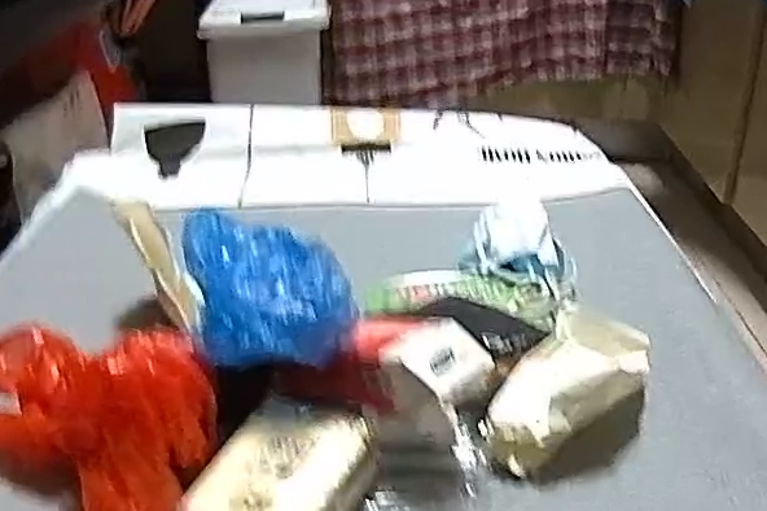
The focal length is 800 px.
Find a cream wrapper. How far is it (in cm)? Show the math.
Pixel: (565, 389)
Endpoints: (525, 358), (597, 426)
Size in pixels = √((597 - 525)² + (426 - 358)²) = 99 px
Physical size ≈ 4.5 cm
Distance from the camera = focal length × physical size / size in pixels = 800 × 4.5 / 99 = 36.4 cm
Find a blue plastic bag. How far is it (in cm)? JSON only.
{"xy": [270, 292], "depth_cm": 32.0}
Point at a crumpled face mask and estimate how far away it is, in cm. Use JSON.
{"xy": [515, 247], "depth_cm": 48.1}
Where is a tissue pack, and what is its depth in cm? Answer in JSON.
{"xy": [280, 480], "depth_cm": 30.1}
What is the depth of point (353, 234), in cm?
54.0
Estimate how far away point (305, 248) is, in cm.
35.0
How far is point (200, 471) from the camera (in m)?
0.320
